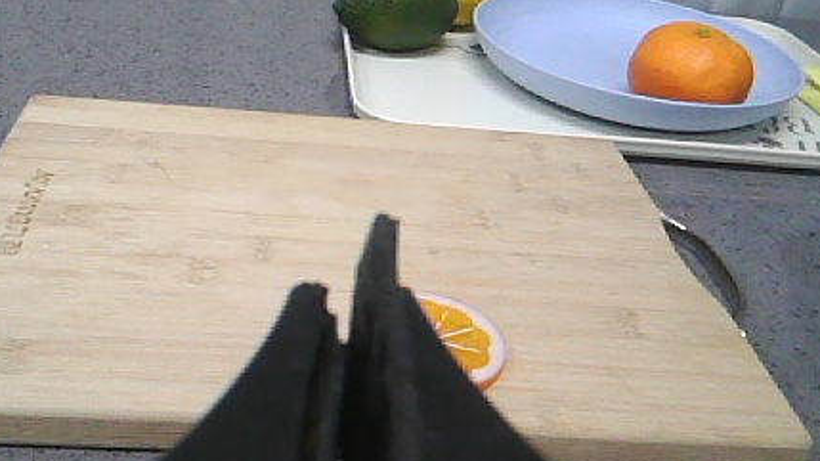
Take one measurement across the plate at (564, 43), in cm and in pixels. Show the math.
True size ≈ 21.3 cm
Opposite edges: (477, 29), (798, 93)
Apparent size = √((798 − 477)² + (93 − 29)²) = 327 px
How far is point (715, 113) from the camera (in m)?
0.569
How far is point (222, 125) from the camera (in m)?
0.508
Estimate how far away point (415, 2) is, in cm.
64.6
